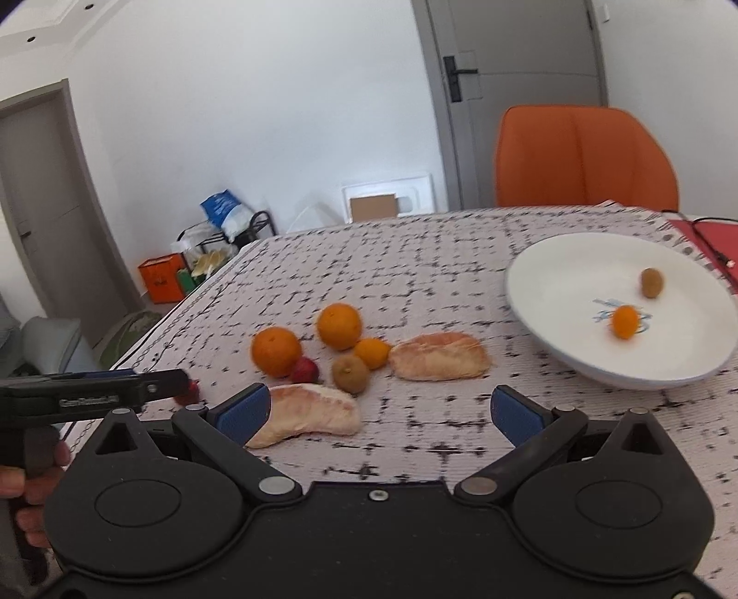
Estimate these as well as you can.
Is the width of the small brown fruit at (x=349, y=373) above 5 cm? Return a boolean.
False
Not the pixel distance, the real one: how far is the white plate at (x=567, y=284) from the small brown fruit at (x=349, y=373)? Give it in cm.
20.6
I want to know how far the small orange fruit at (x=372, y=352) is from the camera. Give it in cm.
25.0
